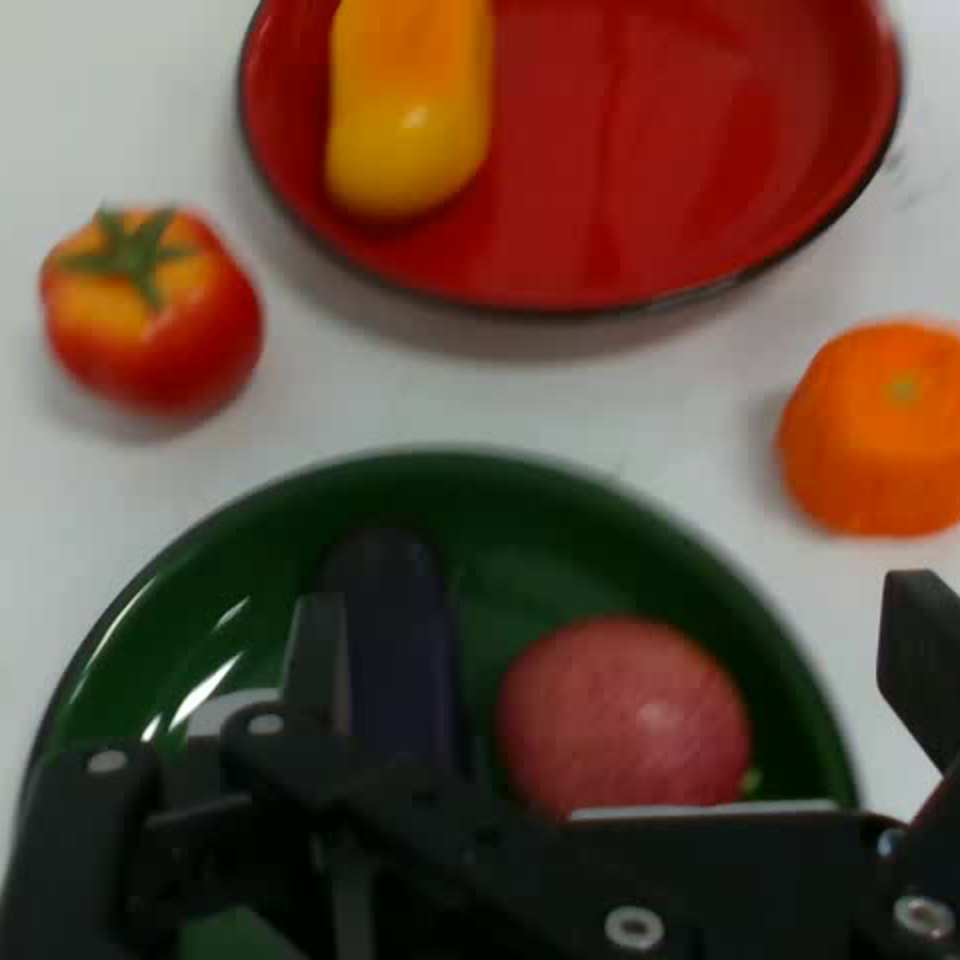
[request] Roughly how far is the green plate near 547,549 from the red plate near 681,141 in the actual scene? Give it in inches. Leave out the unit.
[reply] 7.1
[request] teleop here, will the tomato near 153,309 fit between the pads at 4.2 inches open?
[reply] yes
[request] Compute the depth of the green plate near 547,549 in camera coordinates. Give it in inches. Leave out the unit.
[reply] 13.9
